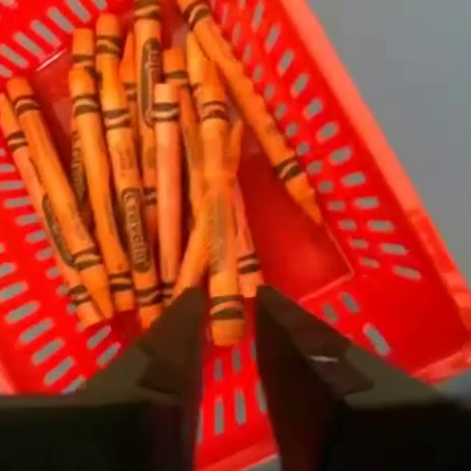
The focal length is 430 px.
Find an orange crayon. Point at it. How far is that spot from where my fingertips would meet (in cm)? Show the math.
Where the fingertips would meet: at (232, 308), depth ≈ 10.9 cm
Orange crayon: at (88, 262), depth ≈ 14.3 cm
Forward = object depth - fingertip depth = 14.3 - 10.9 = 3.4 cm
Right of the fingertips ≈ -4.4 cm
Down from the fingertips ≈ -0.9 cm
Distance = sqrt(forward^2 + right^2 + down^2) = sqrt(3.4^2 + (-4.4)^2 + (-0.9)^2) = 5.6 cm
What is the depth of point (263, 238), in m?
0.15
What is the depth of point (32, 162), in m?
0.15
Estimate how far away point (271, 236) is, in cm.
15.3
